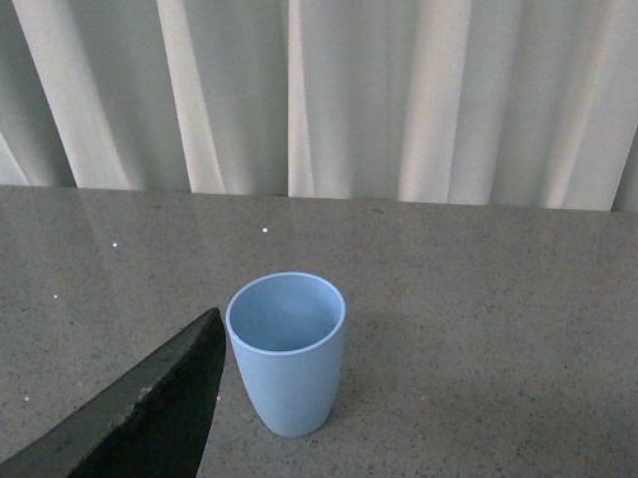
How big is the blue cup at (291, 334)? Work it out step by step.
Physical size ≈ 11.7 cm
Edges: (273, 274), (319, 426)
Apparent size = sqrt((319 - 273)^2 + (426 - 274)^2) = 159 px
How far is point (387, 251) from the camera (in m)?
0.59
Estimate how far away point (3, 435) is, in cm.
36.9
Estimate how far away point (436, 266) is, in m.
0.57
